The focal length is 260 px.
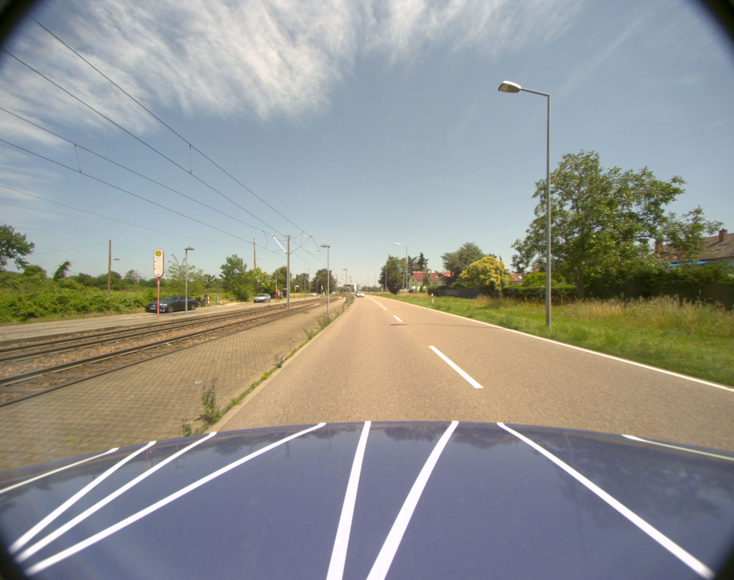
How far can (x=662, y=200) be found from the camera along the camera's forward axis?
14.8 metres

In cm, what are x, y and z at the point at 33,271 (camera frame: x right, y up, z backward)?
(-5797, 375, -4461)

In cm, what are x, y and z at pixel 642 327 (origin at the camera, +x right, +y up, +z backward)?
(941, -119, -884)

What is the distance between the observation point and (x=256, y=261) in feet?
156

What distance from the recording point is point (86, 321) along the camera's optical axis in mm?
15922

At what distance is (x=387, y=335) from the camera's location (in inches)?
370

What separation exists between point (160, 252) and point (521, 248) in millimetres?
23773

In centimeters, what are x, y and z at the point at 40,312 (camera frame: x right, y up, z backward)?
(-1846, -109, -1451)

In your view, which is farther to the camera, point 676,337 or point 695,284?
point 695,284

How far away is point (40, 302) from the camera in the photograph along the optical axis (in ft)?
48.1

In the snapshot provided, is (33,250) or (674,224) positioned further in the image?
(33,250)

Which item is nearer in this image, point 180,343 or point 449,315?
point 180,343

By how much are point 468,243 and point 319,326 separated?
54506 mm

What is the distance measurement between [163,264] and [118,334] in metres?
5.23

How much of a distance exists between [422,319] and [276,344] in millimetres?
8553

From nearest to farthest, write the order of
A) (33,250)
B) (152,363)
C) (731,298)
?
(152,363) < (731,298) < (33,250)

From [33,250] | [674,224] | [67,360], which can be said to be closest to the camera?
[67,360]

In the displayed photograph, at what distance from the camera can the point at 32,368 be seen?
6.11 metres

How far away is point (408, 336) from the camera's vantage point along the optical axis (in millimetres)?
9116

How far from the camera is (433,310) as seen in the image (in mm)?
19816

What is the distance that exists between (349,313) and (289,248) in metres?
10.8

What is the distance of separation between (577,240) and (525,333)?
575 inches

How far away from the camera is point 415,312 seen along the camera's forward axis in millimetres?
18682
